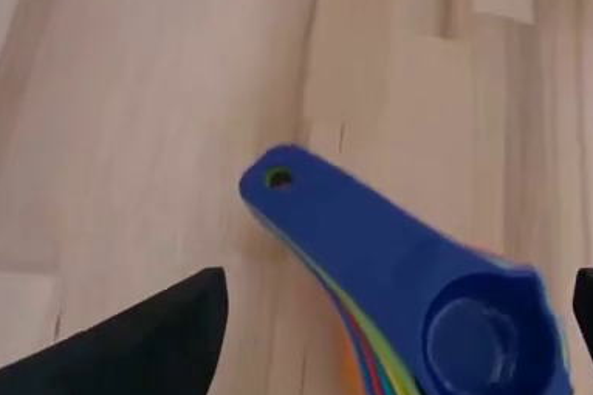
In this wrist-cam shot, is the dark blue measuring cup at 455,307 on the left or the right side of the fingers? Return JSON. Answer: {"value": "right"}
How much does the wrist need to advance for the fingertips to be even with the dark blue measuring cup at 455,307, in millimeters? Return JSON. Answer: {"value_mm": 57}
